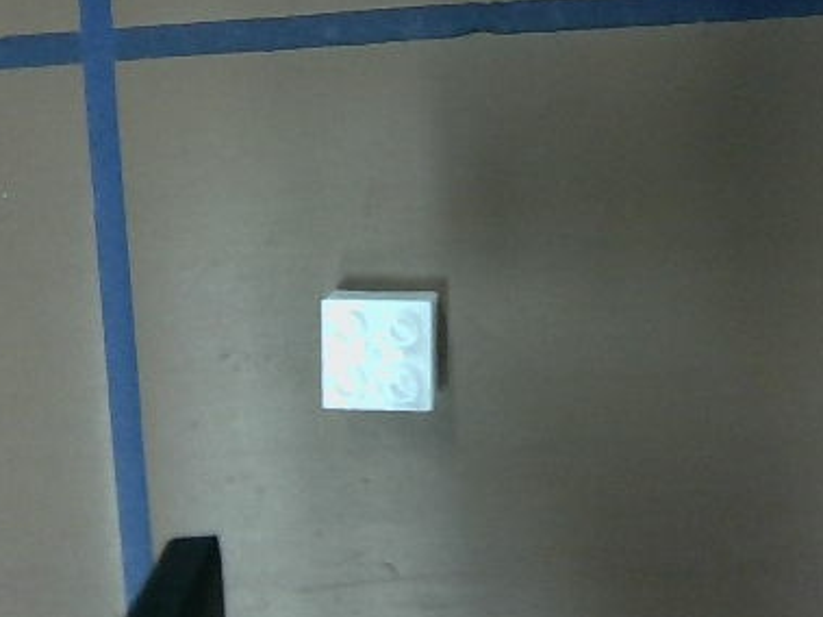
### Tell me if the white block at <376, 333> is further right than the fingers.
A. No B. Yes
A

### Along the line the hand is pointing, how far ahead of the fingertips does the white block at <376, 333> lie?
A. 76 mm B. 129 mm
B

